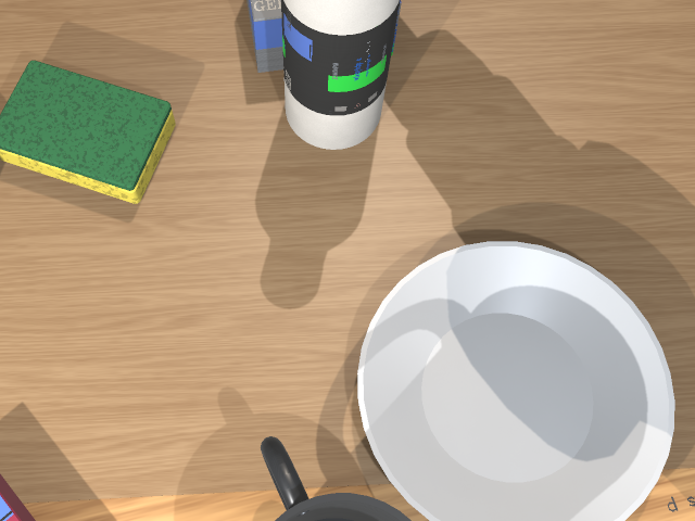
Under 40 in from the camera, pixel (569, 378)? Reply YES or NO.
=> YES
How much distance separates the camera from the mug located at (323, 504)? Give it in inches.
=> 13.9
How far is pixel (504, 94) from pixel (1, 484)? Give it in inches.
=> 14.5
Which has more distance from the camera: pixel (203, 61) or the plate located at (515, 389)?
=> pixel (203, 61)
nearer the camera? pixel (504, 94) or pixel (383, 52)
=> pixel (383, 52)
what is distance between the sponge located at (83, 131) and the plate located at (515, 389)
Give it in inches.
=> 11.2
